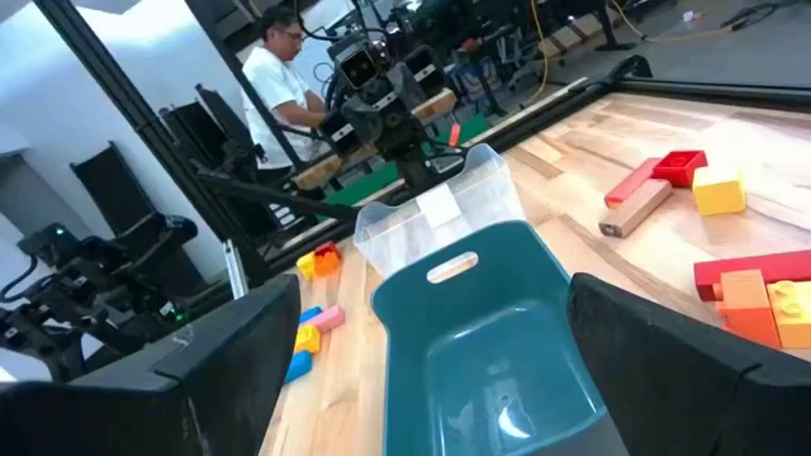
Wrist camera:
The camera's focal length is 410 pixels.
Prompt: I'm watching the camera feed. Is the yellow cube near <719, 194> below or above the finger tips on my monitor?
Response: Above

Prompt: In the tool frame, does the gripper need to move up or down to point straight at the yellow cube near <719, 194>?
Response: down

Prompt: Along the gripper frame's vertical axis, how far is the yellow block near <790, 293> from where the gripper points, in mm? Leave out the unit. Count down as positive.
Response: 59

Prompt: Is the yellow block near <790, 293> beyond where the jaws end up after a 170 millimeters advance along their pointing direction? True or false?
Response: False

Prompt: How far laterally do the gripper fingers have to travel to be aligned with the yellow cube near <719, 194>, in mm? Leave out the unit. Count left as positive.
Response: -243

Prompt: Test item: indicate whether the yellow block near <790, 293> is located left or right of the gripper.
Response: right

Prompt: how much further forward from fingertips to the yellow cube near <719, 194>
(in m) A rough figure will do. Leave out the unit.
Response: 0.22

